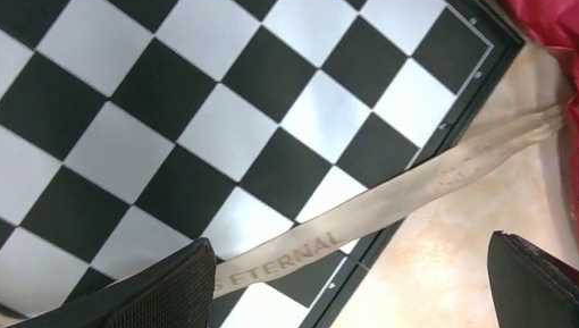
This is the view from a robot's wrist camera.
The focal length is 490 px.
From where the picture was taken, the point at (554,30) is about 24.4 cm away.
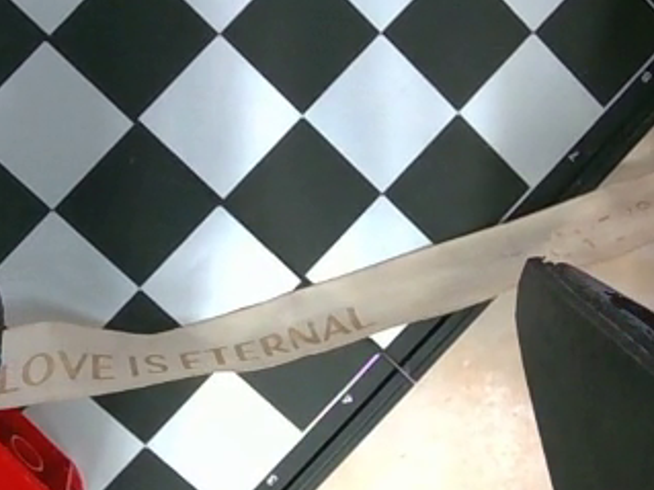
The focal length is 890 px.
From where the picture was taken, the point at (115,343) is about 26.9 cm away.
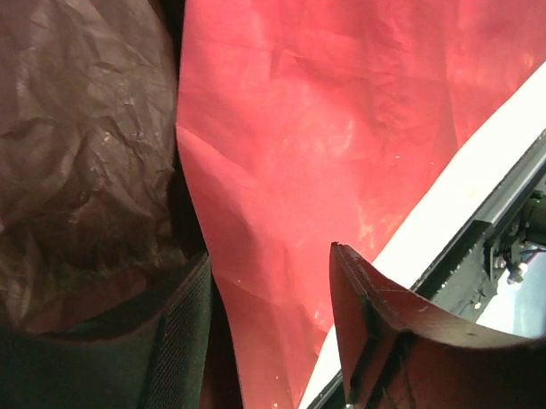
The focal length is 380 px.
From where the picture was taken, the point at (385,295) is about 9.5 cm away.
